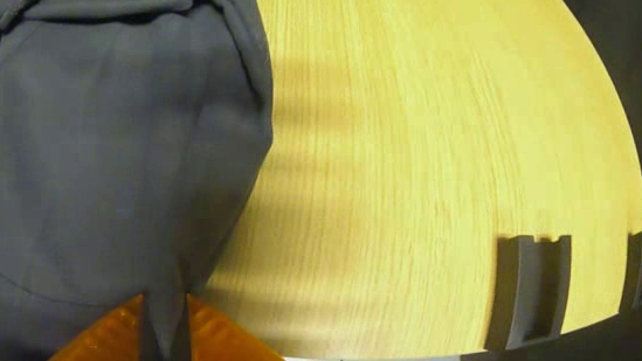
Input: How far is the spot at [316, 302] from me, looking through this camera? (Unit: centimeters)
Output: 16.6 cm
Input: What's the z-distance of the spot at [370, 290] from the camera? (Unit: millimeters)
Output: 184 mm
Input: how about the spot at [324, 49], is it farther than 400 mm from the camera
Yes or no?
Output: no
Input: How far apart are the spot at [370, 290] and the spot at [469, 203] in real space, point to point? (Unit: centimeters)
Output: 8.5 cm
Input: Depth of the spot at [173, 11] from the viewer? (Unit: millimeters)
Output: 209 mm
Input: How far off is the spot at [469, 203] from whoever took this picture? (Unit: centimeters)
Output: 21.8 cm
